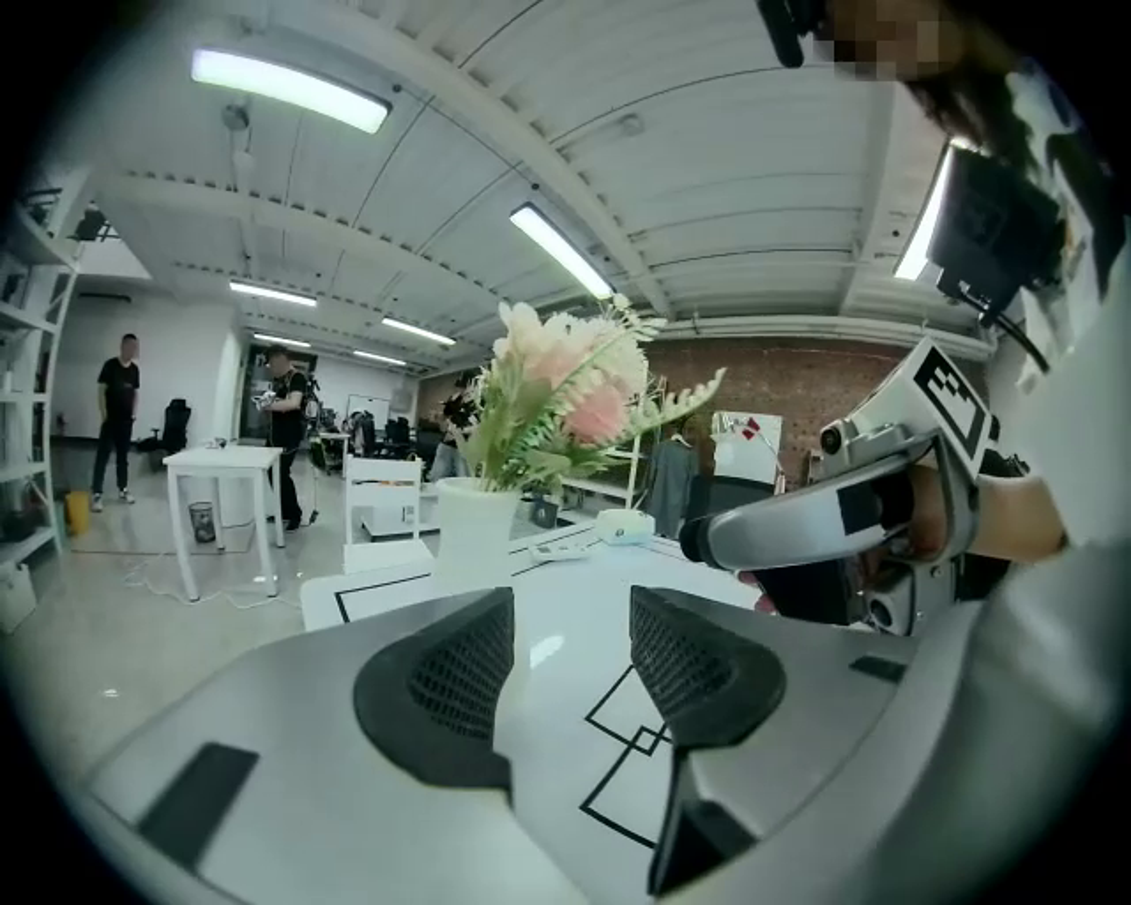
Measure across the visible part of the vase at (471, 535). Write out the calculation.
Physical size ≈ 4.4 cm
Edges: (441, 535), (510, 536)
Apparent size = √((510 − 441)² + (536 − 535)²) = 69 px
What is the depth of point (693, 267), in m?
2.04
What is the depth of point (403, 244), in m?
2.09
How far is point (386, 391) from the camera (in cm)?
487.8
